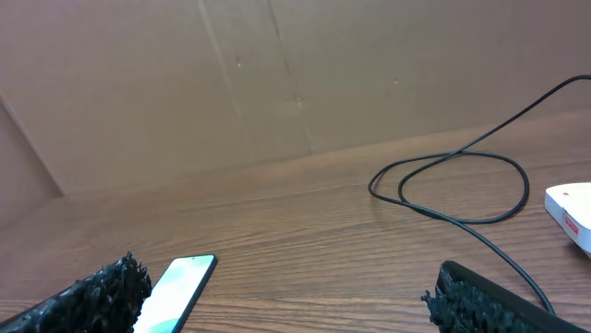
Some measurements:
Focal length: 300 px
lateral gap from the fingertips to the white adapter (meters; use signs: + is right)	+0.277
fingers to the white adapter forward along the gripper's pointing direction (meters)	0.190
